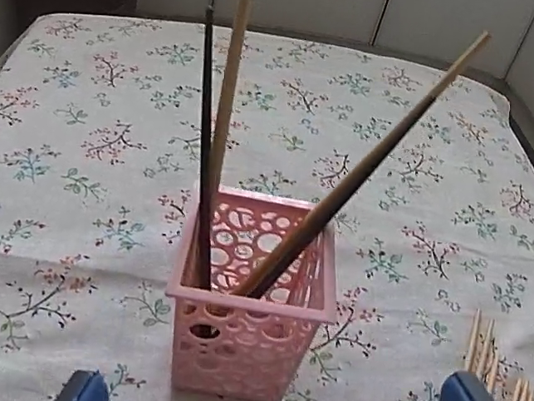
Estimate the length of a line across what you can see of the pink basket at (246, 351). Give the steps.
Actual size ≈ 11.6 cm
Opposite edges: (235, 397), (269, 196)
Size in pixels = √((269 − 235)² + (397 − 196)²) = 204 px
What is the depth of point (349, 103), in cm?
52.6
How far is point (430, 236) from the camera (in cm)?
42.3
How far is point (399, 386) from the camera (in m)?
0.32
